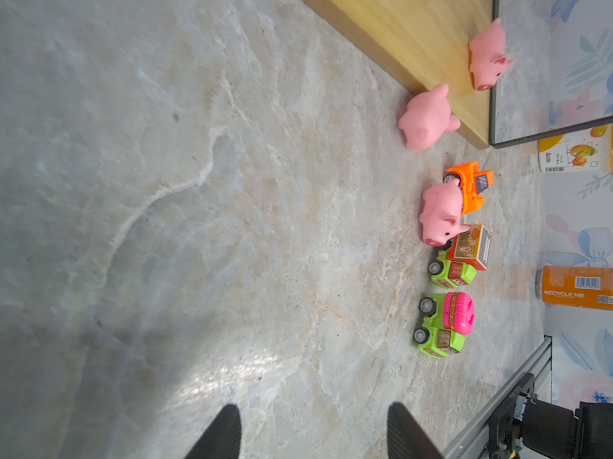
1. What's the image-vertical offset of the pig at [428, 119] from the gripper's line in the wrist camera?
(a) up by 7.6 centimeters
(b) down by 7.6 centimeters
a
2. What's the image-vertical offset of the orange car from the gripper's line in the wrist camera?
(a) down by 2.8 centimeters
(b) up by 2.8 centimeters
b
3. How far must I translate sideways so my jaws align with the orange car?
(a) right by 14.3 centimeters
(b) left by 14.3 centimeters
a
4. how far sideways is the pig at [428, 119] from the tool tip
(a) left by 8.0 centimeters
(b) right by 8.0 centimeters
b
5. Along the line the hand is pointing, how far ahead of the fingertips does the pig at [428, 119] lie?
(a) 8.3 centimeters
(b) 15.1 centimeters
b
